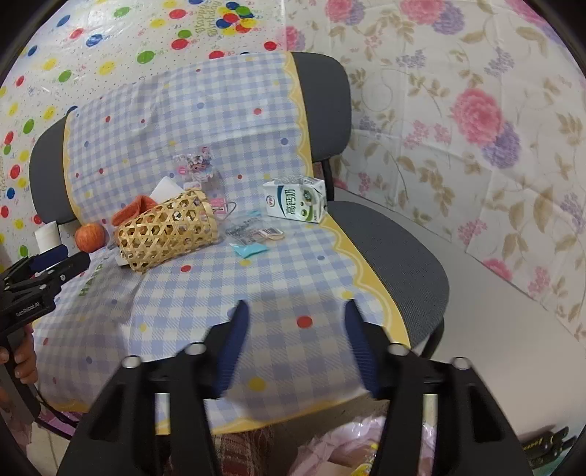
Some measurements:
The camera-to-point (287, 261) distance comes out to 0.30 m.
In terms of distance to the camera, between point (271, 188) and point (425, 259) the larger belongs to point (271, 188).
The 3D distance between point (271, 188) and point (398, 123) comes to 0.32 m.
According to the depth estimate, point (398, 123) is 0.41 m from the camera.
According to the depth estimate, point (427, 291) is 0.23 m from the camera.
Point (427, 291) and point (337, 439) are 0.25 m apart.
